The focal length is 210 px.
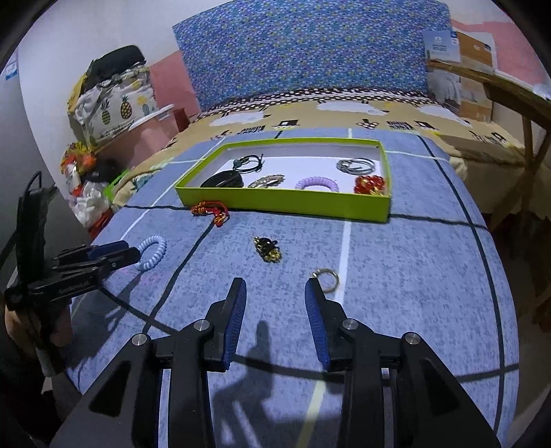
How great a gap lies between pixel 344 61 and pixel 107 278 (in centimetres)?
152.1

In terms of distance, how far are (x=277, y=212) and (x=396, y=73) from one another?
1445 millimetres

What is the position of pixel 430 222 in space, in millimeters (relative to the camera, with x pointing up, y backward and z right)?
(9, -182, 168)

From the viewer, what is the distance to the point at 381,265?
165 mm

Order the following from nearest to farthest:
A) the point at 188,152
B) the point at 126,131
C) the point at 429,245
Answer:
the point at 429,245, the point at 188,152, the point at 126,131

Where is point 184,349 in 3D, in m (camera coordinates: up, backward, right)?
(-0.042, -0.062, -0.032)

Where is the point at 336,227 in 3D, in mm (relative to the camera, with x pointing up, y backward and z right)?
(4, -208, 64)

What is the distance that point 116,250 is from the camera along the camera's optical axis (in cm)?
19.2

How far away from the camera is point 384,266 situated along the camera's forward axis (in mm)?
163

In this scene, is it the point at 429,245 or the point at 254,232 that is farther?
the point at 254,232

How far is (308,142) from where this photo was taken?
12.57 inches

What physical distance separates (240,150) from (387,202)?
282 mm

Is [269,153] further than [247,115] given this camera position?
No

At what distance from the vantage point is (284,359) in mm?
127

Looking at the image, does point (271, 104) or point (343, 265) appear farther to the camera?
point (271, 104)

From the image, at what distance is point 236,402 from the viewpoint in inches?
4.19

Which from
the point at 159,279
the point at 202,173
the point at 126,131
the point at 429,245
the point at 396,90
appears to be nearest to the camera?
the point at 429,245

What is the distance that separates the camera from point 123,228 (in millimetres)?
293

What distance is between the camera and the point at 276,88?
120.0cm

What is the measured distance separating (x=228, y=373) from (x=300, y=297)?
81mm

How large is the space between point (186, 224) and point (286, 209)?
0.132 metres

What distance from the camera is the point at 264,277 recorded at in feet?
0.598
